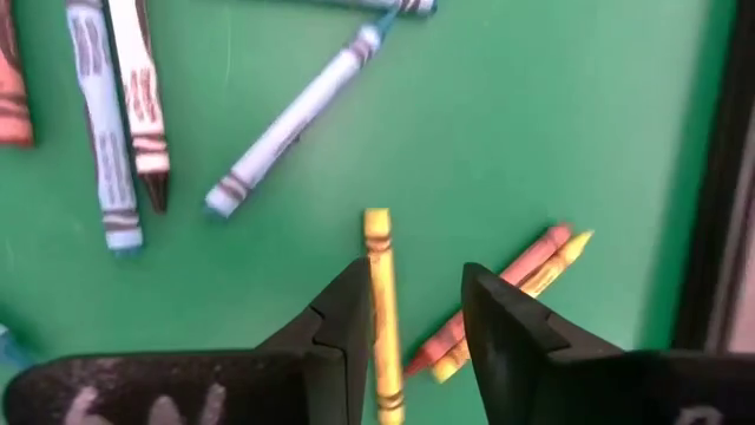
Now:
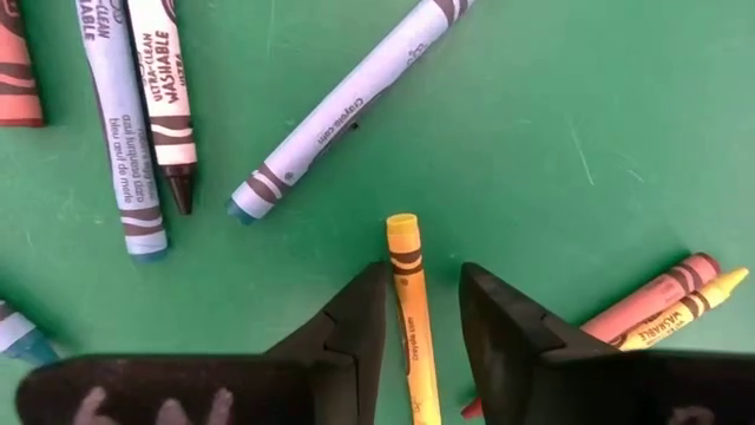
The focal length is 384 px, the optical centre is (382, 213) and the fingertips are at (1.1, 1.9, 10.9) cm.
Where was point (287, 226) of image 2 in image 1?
[248, 222]
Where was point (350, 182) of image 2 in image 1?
[298, 183]
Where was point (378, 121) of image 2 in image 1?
[316, 135]
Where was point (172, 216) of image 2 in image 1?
[147, 217]
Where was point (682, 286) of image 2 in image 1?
[550, 247]
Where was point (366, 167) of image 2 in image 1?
[310, 170]
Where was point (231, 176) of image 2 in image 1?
[200, 182]
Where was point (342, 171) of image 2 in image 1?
[291, 175]
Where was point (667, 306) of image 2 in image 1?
[542, 262]
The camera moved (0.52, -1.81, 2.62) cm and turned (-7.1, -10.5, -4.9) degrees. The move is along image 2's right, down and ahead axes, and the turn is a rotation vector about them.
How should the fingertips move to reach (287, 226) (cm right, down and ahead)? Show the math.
Match in image 1: (248, 222)
Lens distortion: small
Corrected for the turn = (248, 222) rotated by (7.1, 10.5, 4.9) degrees = (324, 167)
Disparity in y = 167 − 226 = -59 px
Pixels from centre = 167 − 213 = -46 px
Depth = (focal length × move down − pixels from centre × move ahead) ÷ disparity = (384 × (-1.81) − (-46) × 2.62) ÷ (-59) = (-695.04 − (-120.52)) ÷ (-59) = -574.52 ÷ (-59) = 9.7 cm
Right of the camera = (x − centre x) × depth ÷ focal length = (287 − 382) × 9.7 ÷ 384 = -2.4 cm
Down from the camera = (y − centre y) × depth ÷ focal length = (226 − 213) × 9.7 ÷ 384 = 0.3 cm
Offset = (right, down, depth) − fingertips = (-2.4, 0.3, 9.7) − (1.1, 1.9, 10.9) = (-3.5, -1.6, -1.2) cm
Between the fingers? no
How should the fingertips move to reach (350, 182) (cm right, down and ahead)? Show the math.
Match in image 1: (298, 183)
Lens distortion: small
Corrected for the turn = (298, 183) rotated by (7.1, 10.5, 4.9) degrees = (374, 131)
Disparity in y = 131 − 182 = -51 px
Pixels from centre = 131 − 213 = -82 px
Depth = (focal length × move down − pixels from centre × move ahead) ÷ disparity = (384 × (-1.81) − (-82) × 2.62) ÷ (-51) = (-695.04 − (-214.84)) ÷ (-51) = -480.2 ÷ (-51) = 9.4 cm
Right of the camera = (x − centre x) × depth ÷ focal length = (350 − 382) × 9.4 ÷ 384 = -0.8 cm
Down from the camera = (y − centre y) × depth ÷ focal length = (182 − 213) × 9.4 ÷ 384 = -0.8 cm
Offset = (right, down, depth) − fingertips = (-0.8, -0.8, 9.4) − (1.1, 1.9, 10.9) = (-1.9, -2.7, -1.5) cm
Between the fingers? no
